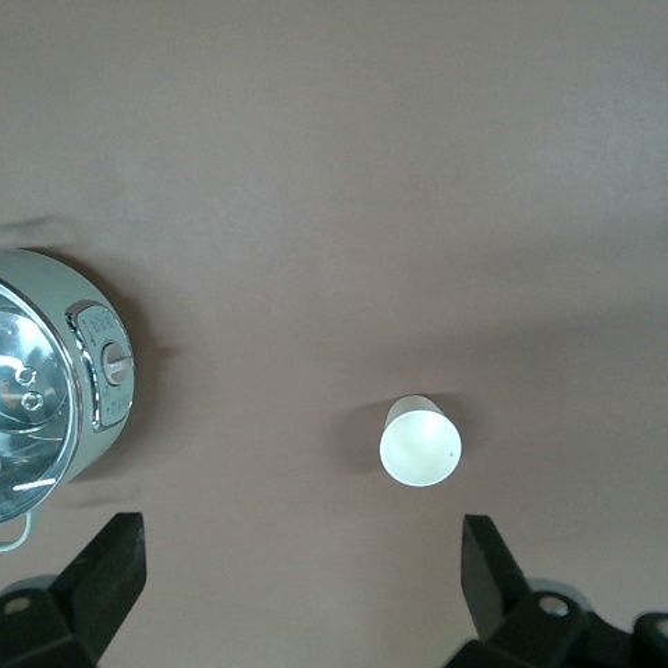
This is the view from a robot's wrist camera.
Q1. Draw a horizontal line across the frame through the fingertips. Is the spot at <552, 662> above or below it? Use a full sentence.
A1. The spot at <552, 662> appears below the fingertips in the frame.

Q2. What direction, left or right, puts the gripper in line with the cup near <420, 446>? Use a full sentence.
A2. To center on the cup near <420, 446>, the arm must translate right.

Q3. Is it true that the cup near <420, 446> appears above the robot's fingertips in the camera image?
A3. Yes.

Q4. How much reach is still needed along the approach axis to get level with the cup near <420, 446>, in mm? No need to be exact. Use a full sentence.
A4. The forward offset of the cup near <420, 446> from the gripper's fingertips along the approach axis is 350 mm.

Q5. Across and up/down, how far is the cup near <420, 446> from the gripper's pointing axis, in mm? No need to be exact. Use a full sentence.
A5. Aligning the claw with the cup near <420, 446> in the end effector's frame takes 90 mm to the right and 71 mm down.

